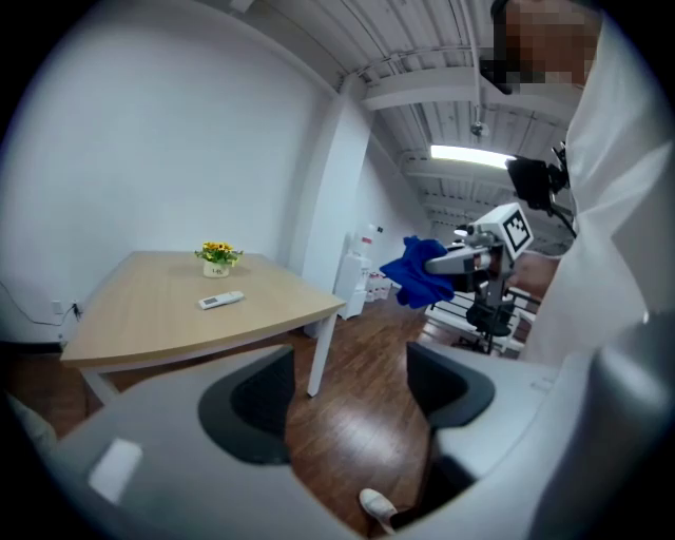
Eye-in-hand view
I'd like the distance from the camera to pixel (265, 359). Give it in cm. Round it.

~8 centimetres

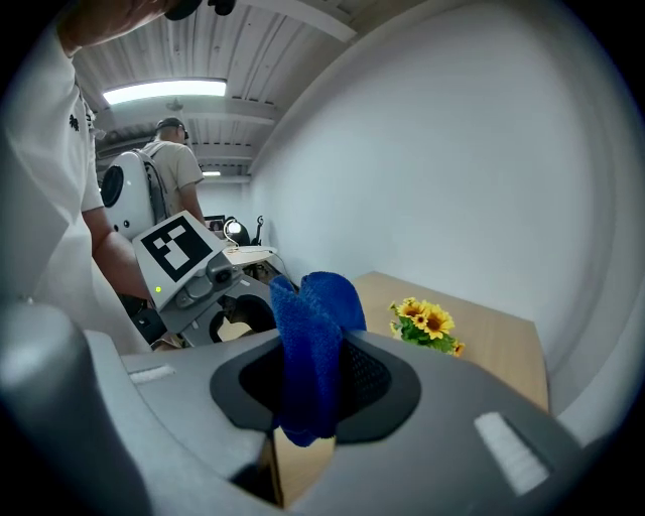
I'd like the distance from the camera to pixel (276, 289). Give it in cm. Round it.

~10 centimetres

